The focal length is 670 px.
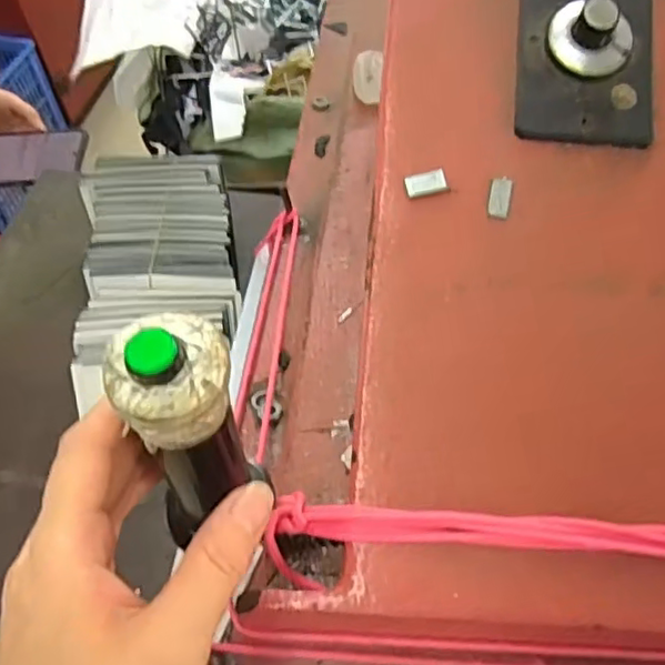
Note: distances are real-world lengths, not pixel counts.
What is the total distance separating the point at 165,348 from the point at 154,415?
0.022 metres

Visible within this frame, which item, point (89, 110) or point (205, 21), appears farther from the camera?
point (89, 110)

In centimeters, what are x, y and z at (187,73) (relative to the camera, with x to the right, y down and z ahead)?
(-25.4, -46.0, 121.8)

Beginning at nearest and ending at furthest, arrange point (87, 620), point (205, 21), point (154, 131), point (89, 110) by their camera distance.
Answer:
point (87, 620) < point (205, 21) < point (154, 131) < point (89, 110)

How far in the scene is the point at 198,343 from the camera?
225 mm

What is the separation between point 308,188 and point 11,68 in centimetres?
169.0

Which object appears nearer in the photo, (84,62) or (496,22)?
(496,22)

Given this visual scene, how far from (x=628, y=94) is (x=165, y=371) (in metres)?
0.262

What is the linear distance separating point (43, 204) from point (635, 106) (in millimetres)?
570

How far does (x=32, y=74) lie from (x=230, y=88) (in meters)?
1.067

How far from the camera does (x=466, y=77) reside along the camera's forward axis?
0.337 metres

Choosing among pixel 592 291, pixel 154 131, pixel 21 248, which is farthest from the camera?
pixel 154 131

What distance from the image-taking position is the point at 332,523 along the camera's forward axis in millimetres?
307

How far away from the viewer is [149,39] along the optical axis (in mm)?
1143

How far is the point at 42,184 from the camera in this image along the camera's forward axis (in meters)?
0.711

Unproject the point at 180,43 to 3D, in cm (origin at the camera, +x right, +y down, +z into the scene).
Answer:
(-24.8, -47.8, 113.6)

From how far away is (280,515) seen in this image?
0.312 metres

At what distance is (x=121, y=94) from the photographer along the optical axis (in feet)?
4.617

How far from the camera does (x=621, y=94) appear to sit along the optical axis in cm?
32.3

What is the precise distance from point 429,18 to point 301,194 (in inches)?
7.80

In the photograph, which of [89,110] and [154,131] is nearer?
[154,131]

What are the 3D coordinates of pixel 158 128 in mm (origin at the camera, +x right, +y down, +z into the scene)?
(-324, -386, 1301)

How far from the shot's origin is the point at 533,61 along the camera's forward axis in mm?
329
